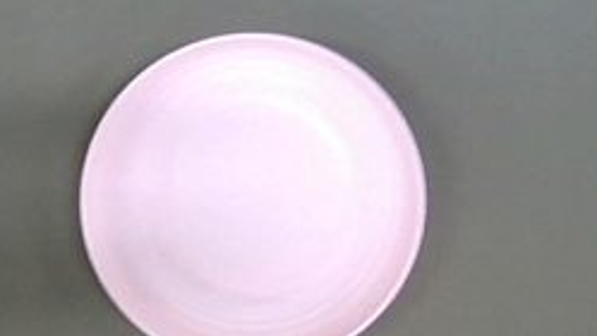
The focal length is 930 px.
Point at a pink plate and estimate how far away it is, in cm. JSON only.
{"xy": [255, 198], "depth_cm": 54.9}
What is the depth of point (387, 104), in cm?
52.7
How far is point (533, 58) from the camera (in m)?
0.543
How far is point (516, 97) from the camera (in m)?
0.547
